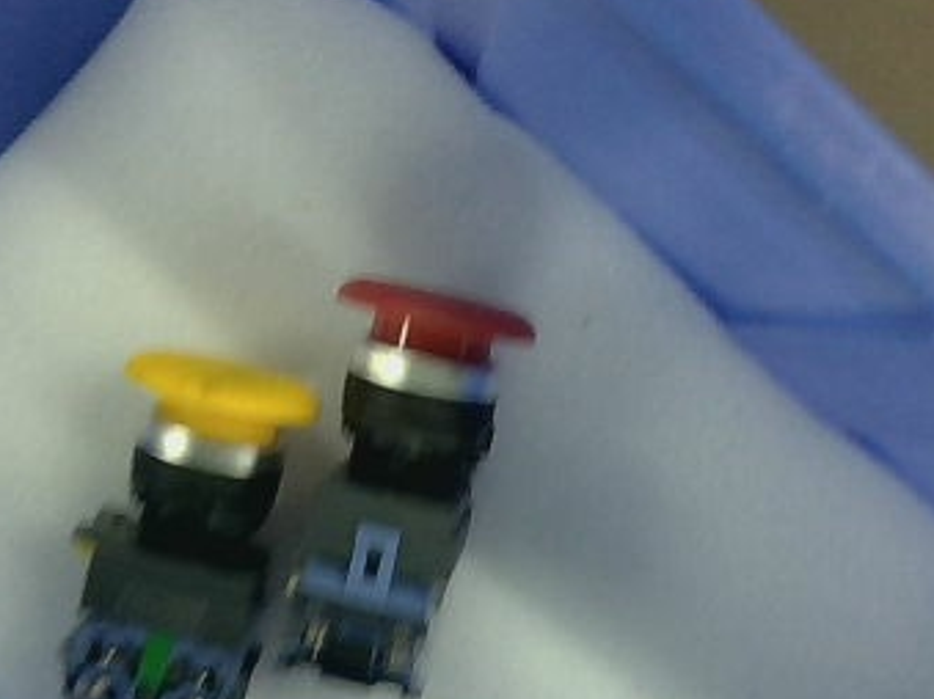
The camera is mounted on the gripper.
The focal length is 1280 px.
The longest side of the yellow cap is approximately 3.3 cm.
